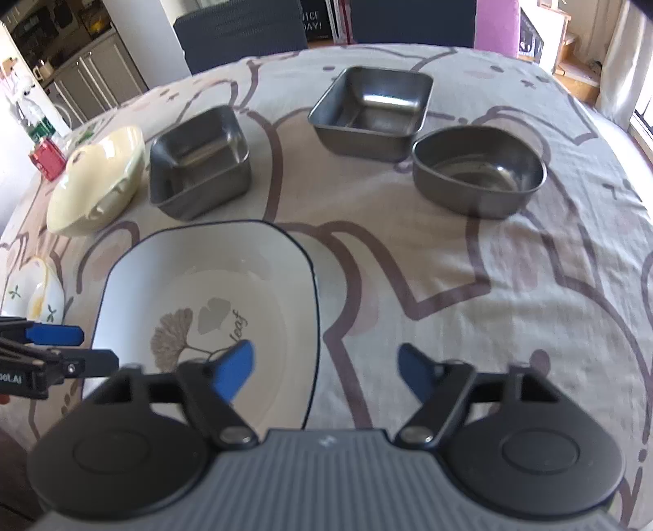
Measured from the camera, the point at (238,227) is eight inches away.
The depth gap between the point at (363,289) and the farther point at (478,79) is four inches.
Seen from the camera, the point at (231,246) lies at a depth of nine inches.
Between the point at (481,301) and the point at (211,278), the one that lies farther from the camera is the point at (211,278).
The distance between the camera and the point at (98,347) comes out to seven inches.
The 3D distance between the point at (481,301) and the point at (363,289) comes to three inches.
